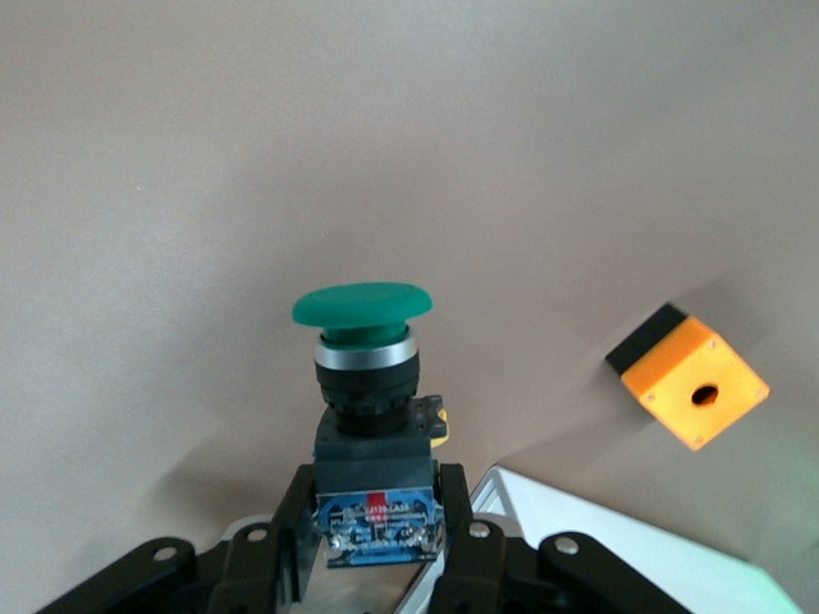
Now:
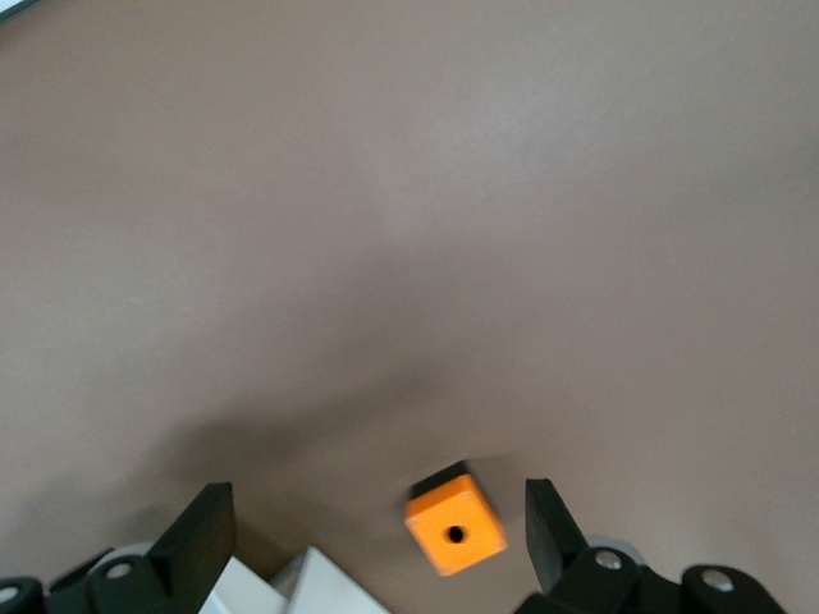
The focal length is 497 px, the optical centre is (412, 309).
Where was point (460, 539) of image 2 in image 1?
[708, 399]
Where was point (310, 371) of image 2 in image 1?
[441, 252]
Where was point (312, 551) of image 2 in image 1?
[501, 473]
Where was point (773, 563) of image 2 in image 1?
out of view
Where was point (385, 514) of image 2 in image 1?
[579, 401]
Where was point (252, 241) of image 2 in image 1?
[304, 83]
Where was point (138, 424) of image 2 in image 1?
[235, 396]
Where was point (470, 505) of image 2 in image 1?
[716, 355]
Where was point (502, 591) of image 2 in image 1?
[733, 442]
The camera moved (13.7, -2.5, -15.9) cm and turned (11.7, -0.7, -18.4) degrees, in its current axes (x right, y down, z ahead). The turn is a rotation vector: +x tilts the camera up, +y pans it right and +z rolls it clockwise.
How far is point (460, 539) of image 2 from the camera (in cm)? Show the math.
In image 1: (708, 399)
Lens distortion: small
Without the rotation = (708, 399) rotated by (-11.7, 0.7, 18.4) degrees = (676, 610)
Shift in x = 676 - 460 = 216 px
Pixels from centre = 676 - 412 = 264 px
Depth = (focal length * move right - pixels from centre * move ahead) / shift = (497 * 13.7 - 264 * (-15.9)) / 216 = (6808.9 - (-4197.6)) / 216 = 11006.5 / 216 = 51.0 cm
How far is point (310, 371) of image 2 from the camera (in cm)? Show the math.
In image 1: (441, 252)
Lens distortion: small
Without the rotation = (441, 252) rotated by (-11.7, 0.7, 18.4) degrees = (447, 365)
Shift in x = 447 - 310 = 137 px
Pixels from centre = 447 - 412 = 35 px
Depth = (focal length * move right - pixels from centre * move ahead) / shift = (497 * 13.7 - 35 * (-15.9)) / 137 = (6808.9 - (-556.5)) / 137 = 7365.4 / 137 = 53.8 cm
